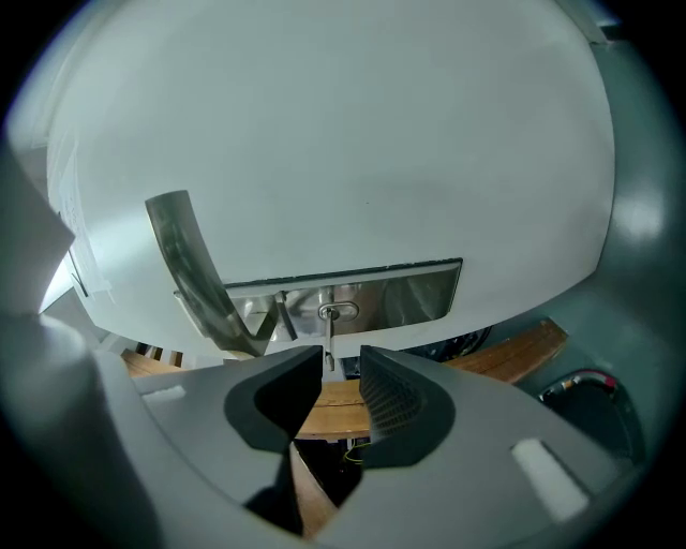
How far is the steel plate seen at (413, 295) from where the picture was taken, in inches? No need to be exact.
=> Approximately 6 inches
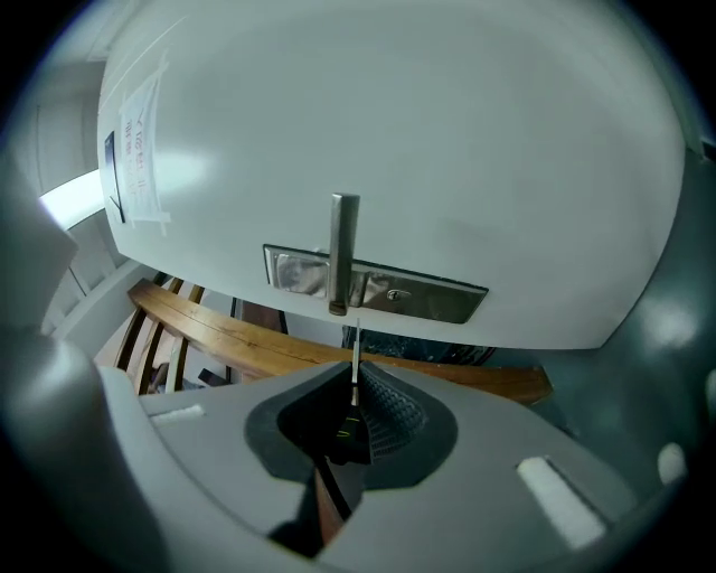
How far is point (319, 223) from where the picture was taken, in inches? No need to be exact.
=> Approximately 8 inches
